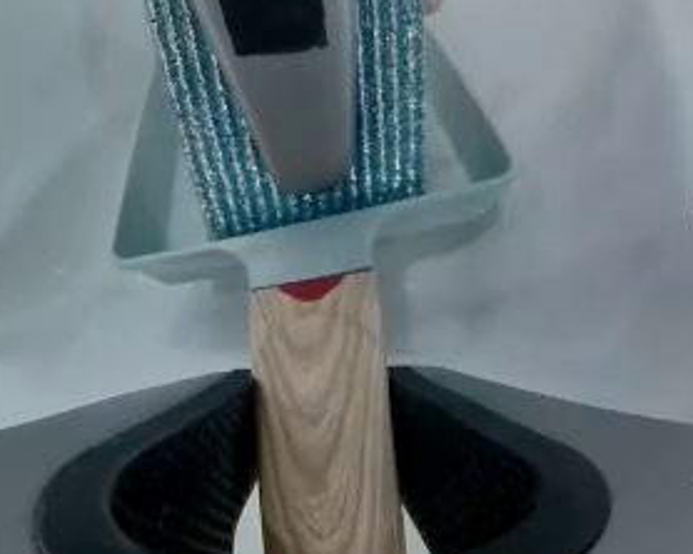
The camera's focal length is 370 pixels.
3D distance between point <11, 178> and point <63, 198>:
0.034 meters
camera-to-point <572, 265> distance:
0.186 meters
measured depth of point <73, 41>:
0.171 meters
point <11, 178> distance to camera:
0.154 meters
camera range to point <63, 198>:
0.186 meters
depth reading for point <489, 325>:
0.188 meters
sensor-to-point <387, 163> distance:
0.115 meters
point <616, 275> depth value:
0.181 meters
